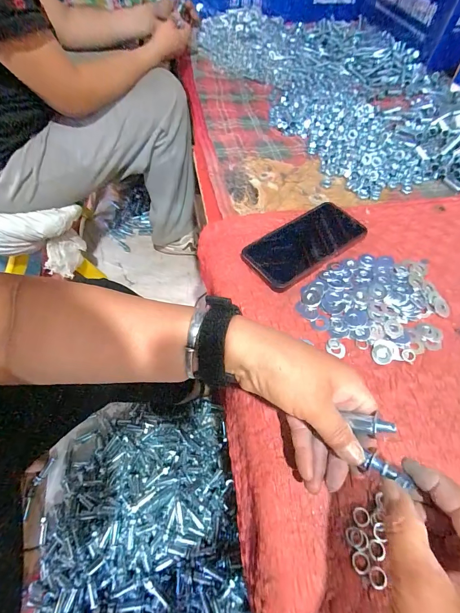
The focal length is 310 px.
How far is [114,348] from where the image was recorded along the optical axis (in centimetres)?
24.9

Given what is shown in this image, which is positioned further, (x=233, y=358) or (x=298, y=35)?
(x=298, y=35)

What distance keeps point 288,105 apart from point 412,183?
31.1 centimetres

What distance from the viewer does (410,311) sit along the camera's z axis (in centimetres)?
37.1

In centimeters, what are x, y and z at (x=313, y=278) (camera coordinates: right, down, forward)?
(10.4, -3.6, 39.5)

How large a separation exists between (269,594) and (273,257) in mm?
330

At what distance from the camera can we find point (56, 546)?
0.579 m

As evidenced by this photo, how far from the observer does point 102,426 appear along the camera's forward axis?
723mm

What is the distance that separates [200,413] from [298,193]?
1.700 feet

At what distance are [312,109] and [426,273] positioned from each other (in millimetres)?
409

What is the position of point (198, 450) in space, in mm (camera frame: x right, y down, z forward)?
(-67, 301, 659)

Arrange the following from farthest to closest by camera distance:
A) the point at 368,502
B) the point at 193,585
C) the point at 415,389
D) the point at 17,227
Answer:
the point at 17,227 > the point at 193,585 > the point at 415,389 > the point at 368,502

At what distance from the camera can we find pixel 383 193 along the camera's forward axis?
0.494 m

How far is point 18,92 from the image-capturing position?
0.524m

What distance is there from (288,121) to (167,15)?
373mm

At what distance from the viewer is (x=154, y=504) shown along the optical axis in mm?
571

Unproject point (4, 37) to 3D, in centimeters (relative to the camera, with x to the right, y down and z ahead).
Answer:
(-33.0, -39.5, 46.2)

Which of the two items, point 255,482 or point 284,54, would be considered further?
point 284,54

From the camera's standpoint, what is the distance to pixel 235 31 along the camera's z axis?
887mm

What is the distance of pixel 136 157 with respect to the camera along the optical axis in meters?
0.716

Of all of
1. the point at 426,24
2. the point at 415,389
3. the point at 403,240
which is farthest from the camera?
the point at 426,24

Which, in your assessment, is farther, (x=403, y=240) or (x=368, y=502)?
(x=403, y=240)

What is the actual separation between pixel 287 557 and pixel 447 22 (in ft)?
3.583
